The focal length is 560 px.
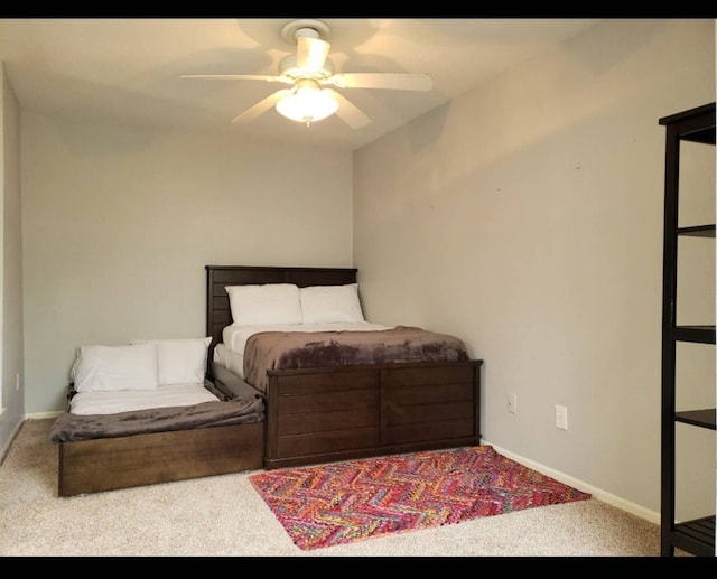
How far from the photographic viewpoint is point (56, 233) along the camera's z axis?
4.28 metres

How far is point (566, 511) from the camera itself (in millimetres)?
2486

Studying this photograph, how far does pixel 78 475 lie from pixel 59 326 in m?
2.02

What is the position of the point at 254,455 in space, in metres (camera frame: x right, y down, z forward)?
(-0.56, 0.89, 3.01)

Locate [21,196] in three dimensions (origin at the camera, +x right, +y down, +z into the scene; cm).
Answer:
(-250, -69, 416)

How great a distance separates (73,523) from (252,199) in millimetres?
3140

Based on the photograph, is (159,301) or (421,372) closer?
(421,372)

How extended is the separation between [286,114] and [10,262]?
2061 millimetres

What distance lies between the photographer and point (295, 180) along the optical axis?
5062mm

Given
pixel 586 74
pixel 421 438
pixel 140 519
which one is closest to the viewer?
pixel 140 519

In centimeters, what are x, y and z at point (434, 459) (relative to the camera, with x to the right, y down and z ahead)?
(43, 97, 318)

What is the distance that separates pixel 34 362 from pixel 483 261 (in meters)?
3.37

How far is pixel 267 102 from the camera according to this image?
3041 millimetres

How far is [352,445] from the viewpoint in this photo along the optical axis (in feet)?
10.5

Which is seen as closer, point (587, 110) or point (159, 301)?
point (587, 110)

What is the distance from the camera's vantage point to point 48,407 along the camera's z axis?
426 cm

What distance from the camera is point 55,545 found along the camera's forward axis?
2105 millimetres

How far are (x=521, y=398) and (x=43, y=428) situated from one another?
3.21 m

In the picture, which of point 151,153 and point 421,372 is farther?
point 151,153

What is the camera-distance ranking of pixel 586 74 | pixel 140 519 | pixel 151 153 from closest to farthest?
1. pixel 140 519
2. pixel 586 74
3. pixel 151 153

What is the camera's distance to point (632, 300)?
252 centimetres

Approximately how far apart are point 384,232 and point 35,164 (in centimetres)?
274

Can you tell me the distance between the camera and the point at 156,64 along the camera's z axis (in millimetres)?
3213
